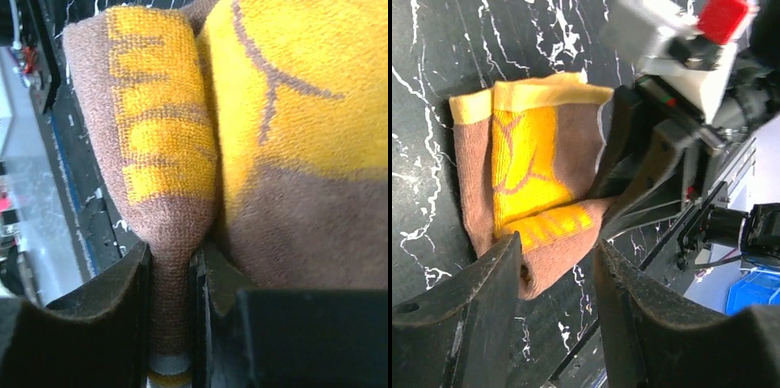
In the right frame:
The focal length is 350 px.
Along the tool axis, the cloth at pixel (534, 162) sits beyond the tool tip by 9.9 cm.
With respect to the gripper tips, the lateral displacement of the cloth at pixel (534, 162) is 1.6 cm to the left.
